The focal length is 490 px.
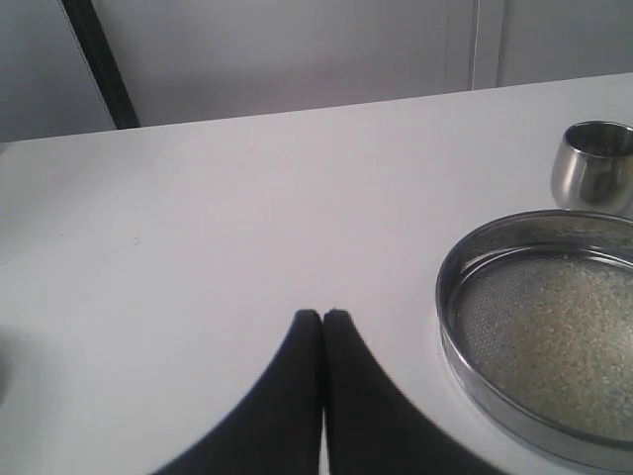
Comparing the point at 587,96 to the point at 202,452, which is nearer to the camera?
the point at 202,452

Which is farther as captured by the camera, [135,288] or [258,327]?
[135,288]

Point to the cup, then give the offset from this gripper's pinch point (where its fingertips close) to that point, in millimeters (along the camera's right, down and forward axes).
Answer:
[593,164], offset (239, -76, 305)

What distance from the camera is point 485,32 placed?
0.828 meters

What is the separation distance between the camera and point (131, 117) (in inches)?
36.33

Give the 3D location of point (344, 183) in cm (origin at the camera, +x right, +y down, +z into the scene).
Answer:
(3.6, -3.9, 58.5)

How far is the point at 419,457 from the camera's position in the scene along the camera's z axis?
6.2cm

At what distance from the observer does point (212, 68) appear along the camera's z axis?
86.5cm

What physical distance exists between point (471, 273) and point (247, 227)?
24.4 centimetres

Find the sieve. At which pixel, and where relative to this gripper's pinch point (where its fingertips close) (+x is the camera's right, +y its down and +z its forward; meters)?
(554, 332), offset (0.176, 0.054, 0.245)

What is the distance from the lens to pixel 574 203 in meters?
0.459

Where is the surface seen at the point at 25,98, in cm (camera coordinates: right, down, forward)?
(-52.1, -21.1, 88.6)

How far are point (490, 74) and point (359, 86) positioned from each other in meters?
0.231

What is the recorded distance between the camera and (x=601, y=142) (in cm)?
46.2

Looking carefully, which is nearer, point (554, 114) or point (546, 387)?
point (546, 387)

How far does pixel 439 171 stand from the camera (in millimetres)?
577

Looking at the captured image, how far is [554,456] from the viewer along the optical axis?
29.2cm

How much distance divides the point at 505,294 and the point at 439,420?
12.5cm

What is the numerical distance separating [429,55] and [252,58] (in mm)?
308
